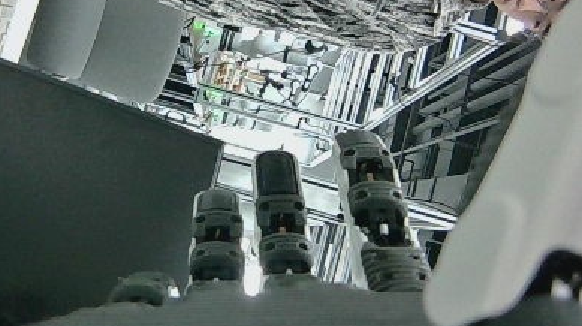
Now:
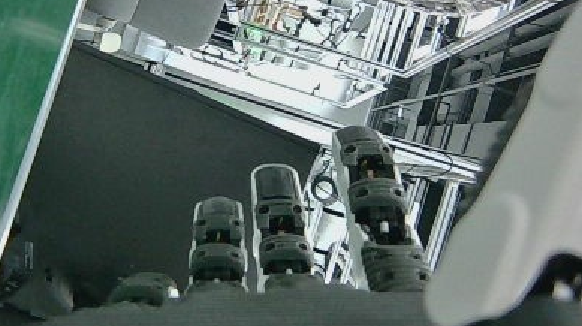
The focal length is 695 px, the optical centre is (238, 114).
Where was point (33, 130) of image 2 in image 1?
out of view
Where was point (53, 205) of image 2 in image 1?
out of view
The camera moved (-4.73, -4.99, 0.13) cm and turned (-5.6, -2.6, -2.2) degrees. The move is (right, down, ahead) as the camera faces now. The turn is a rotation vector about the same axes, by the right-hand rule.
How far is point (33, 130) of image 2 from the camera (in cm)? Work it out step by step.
Same point in image 1: out of view, so can't triangulate
Estimated depth ≈ 28.6 cm
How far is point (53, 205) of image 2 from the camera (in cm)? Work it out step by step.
Same point in image 1: out of view, so can't triangulate
Estimated depth ≈ 63.9 cm
